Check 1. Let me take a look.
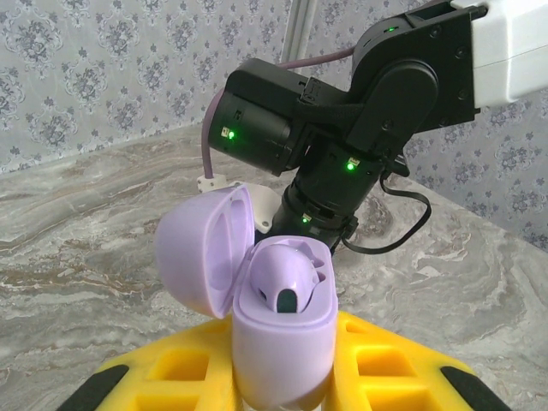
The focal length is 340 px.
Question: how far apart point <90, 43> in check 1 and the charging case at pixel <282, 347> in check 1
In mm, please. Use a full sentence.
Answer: In the real scene, point <90, 43> in check 1 and the charging case at pixel <282, 347> in check 1 are separated by 577 mm, point to point.

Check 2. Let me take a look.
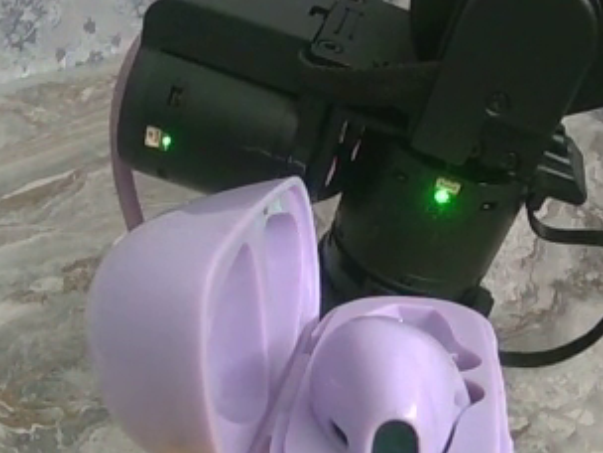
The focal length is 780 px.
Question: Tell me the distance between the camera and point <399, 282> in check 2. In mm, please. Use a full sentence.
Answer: Seen from the camera, point <399, 282> in check 2 lies at a depth of 252 mm.

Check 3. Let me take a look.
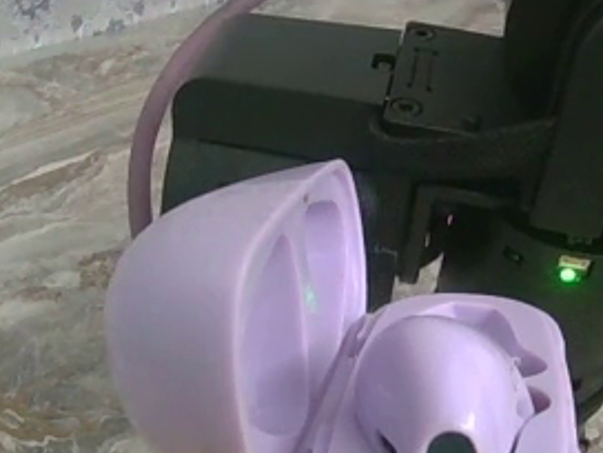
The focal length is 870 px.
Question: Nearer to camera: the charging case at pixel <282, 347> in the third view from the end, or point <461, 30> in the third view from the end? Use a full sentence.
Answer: Looking at the charging case at pixel <282, 347> in the third view from the end and point <461, 30> in the third view from the end, what sits nearer the lens is the charging case at pixel <282, 347> in the third view from the end.

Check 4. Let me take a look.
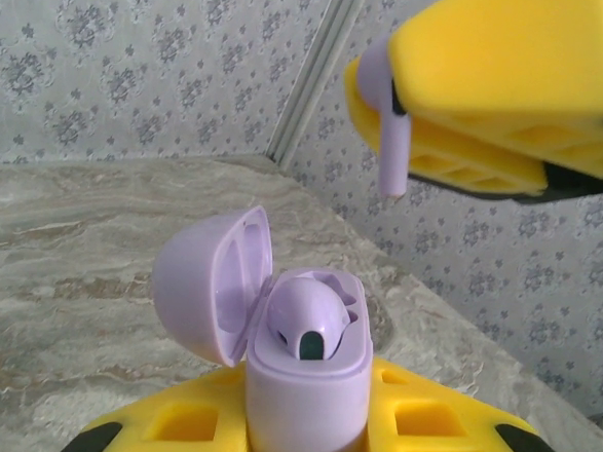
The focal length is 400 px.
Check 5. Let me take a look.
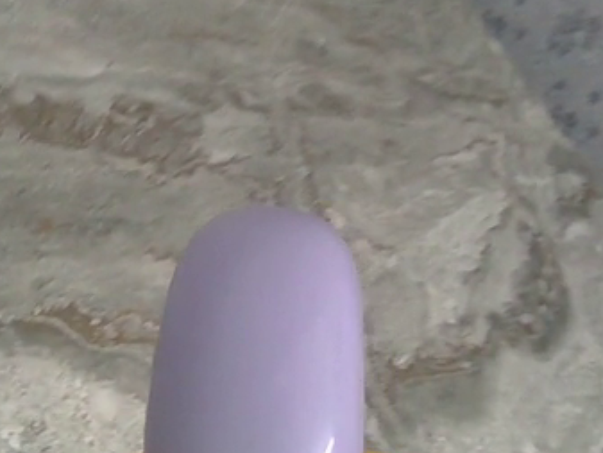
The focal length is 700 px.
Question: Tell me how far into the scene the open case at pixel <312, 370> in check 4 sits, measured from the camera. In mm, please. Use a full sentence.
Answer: Looking through the camera, the open case at pixel <312, 370> in check 4 is about 56 mm away.

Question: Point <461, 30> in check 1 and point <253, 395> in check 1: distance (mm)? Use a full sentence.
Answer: The Euclidean distance from point <461, 30> in check 1 to point <253, 395> in check 1 measures 191 mm.

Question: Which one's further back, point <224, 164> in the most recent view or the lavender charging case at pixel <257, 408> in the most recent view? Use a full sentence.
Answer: Between point <224, 164> in the most recent view and the lavender charging case at pixel <257, 408> in the most recent view, the object deeper in the scene is point <224, 164> in the most recent view.

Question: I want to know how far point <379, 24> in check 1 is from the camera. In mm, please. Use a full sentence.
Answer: The photo places point <379, 24> in check 1 at a depth of 215 mm.

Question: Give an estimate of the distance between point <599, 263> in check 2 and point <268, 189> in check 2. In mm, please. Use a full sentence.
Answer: Point <599, 263> in check 2 and point <268, 189> in check 2 are 495 mm apart.

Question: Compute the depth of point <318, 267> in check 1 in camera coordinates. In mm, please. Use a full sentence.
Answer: From where the picture was taken, point <318, 267> in check 1 is about 75 mm away.

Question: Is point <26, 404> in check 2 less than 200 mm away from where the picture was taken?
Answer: Nope

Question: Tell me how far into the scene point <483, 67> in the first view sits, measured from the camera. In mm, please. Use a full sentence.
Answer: Point <483, 67> in the first view sits 177 mm from the camera.

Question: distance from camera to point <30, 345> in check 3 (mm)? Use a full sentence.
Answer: Looking through the camera, point <30, 345> in check 3 is about 419 mm away.

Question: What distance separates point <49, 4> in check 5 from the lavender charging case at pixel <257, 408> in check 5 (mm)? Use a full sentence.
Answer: The lavender charging case at pixel <257, 408> in check 5 lies at a distance from point <49, 4> in check 5 of about 321 mm.

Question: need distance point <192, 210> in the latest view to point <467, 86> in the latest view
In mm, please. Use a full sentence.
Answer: A string stretched from point <192, 210> in the latest view to point <467, 86> in the latest view would measure 307 mm.

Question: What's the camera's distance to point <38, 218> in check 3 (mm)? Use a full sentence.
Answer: The depth of point <38, 218> in check 3 is 488 mm.

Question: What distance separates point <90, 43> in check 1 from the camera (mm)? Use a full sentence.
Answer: The camera sees point <90, 43> in check 1 at a depth of 488 mm.

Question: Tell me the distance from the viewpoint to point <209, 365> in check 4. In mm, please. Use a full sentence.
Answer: The camera's distance to point <209, 365> in check 4 comes out to 359 mm.

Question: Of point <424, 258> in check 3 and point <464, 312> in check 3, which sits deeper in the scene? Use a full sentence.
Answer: Of the two, point <424, 258> in check 3 and point <464, 312> in check 3, the farther is point <424, 258> in check 3.

